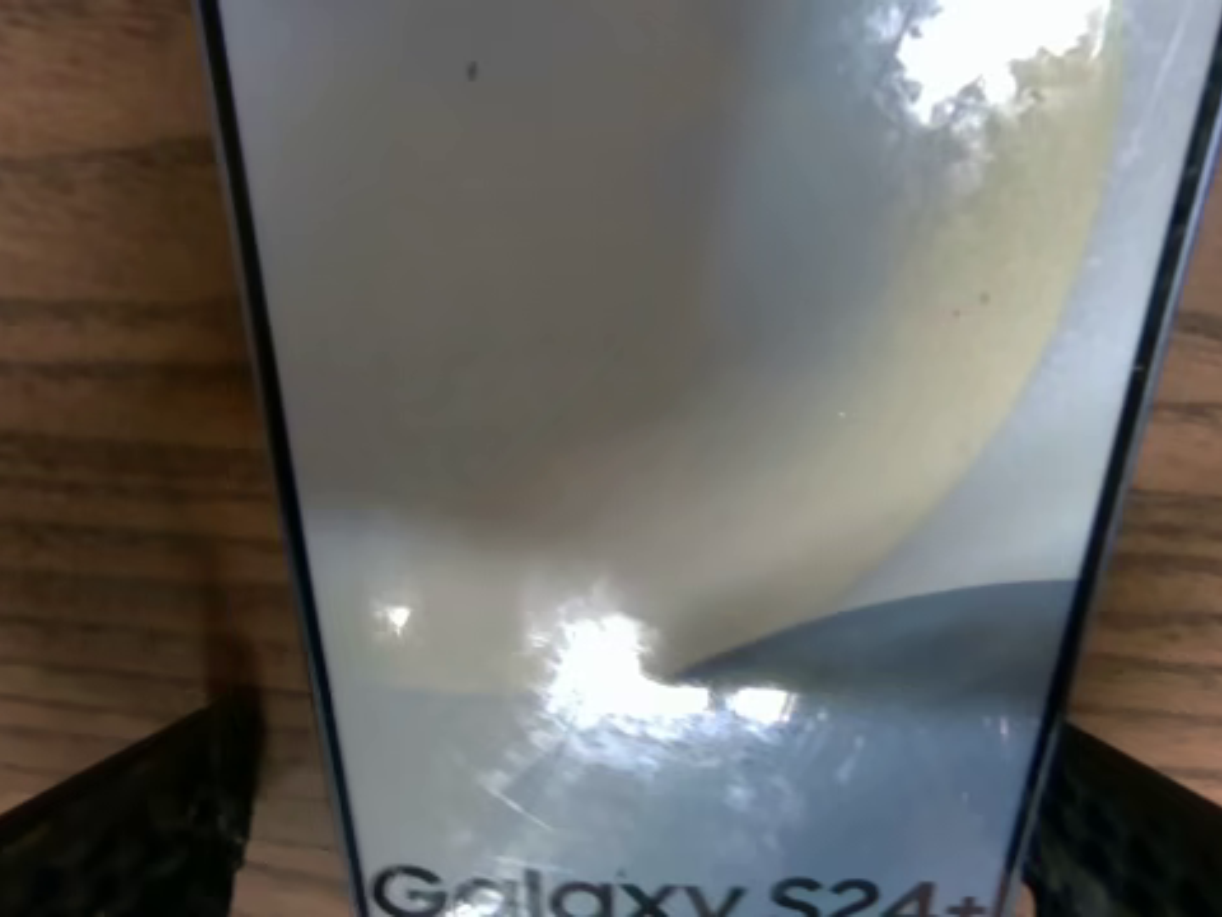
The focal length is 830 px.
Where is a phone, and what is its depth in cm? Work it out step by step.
Position in the image: (711, 383)
Edge pixels: (276, 458), (1134, 458)
Apparent size = 1134 - 276 = 858 px
Real size ≈ 7.9 cm
Depth = focal length × real size / apparent size = 830 × 7.9 / 858 = 7.6 cm
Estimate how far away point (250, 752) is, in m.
0.097
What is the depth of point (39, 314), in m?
0.077
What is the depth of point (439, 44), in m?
0.062
